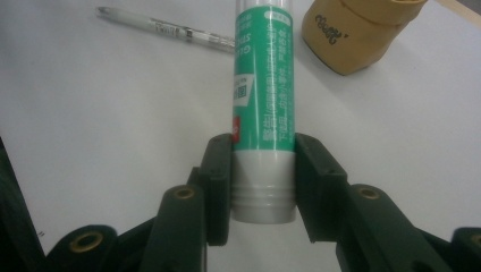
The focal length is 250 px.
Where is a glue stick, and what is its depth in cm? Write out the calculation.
Location: (262, 121)
Edge pixels: (234, 111), (293, 111)
Size in the image = 293 - 234 = 59 px
True size ≈ 1.9 cm
Distance = focal length · true size / size in the image = 250 · 1.9 / 59 = 8.1 cm
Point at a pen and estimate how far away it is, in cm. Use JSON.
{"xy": [219, 42], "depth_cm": 23.1}
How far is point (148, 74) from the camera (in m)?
0.208
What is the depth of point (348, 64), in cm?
22.7
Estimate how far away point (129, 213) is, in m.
0.152
